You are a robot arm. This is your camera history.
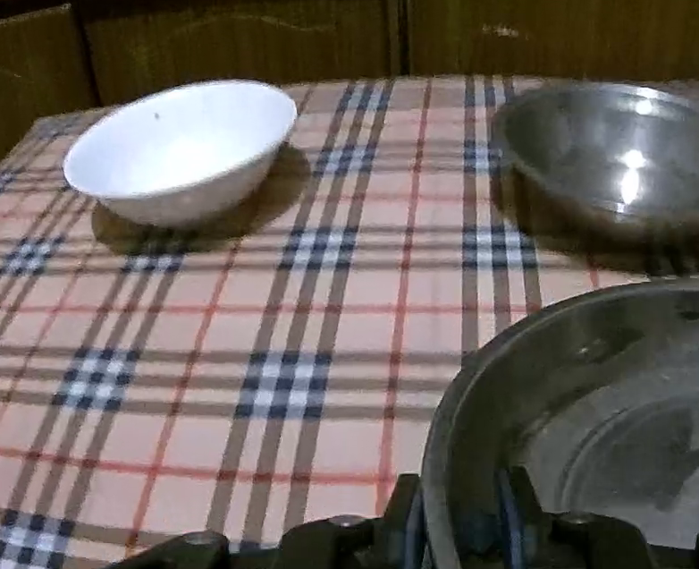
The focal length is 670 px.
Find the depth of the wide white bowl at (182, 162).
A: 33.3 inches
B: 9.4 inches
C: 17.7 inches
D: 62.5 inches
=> C
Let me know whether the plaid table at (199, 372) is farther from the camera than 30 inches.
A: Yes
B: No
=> B
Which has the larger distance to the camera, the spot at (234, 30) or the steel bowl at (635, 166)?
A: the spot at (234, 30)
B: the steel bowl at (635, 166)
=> A
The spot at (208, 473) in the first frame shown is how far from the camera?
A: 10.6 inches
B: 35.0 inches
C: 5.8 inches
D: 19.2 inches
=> A
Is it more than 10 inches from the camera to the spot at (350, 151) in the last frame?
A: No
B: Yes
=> B
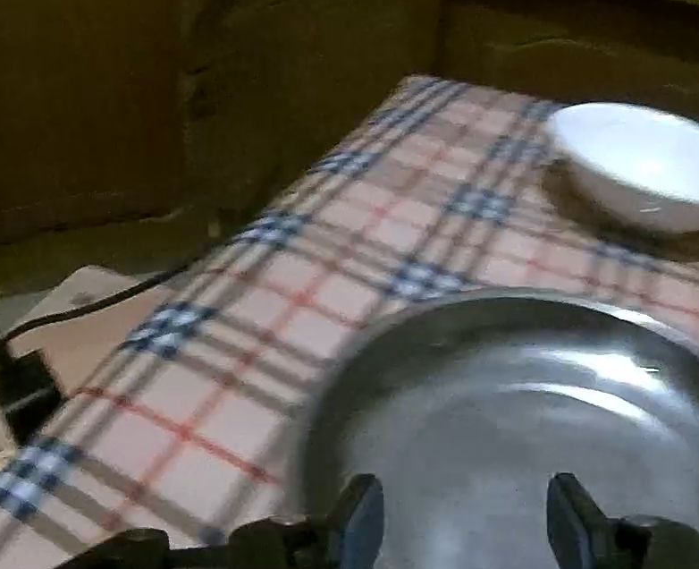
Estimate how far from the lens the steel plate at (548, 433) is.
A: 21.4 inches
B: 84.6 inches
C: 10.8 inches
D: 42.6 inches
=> C
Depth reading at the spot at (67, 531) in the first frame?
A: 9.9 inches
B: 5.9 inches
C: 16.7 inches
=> A
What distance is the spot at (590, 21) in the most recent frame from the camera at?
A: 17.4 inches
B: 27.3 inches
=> B
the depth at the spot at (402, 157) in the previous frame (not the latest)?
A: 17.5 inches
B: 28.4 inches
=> A
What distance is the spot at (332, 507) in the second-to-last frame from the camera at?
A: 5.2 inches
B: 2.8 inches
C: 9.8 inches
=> C
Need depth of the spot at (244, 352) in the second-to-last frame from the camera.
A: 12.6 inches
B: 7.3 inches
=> A
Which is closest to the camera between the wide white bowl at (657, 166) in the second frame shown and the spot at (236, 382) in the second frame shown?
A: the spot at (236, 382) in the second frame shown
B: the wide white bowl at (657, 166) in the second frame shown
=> A
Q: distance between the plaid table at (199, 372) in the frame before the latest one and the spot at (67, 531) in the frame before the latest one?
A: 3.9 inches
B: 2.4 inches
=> A
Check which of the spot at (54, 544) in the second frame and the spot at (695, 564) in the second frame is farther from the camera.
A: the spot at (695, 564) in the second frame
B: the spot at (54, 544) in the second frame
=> B
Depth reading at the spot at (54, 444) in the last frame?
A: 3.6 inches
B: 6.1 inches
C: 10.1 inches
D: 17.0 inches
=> C
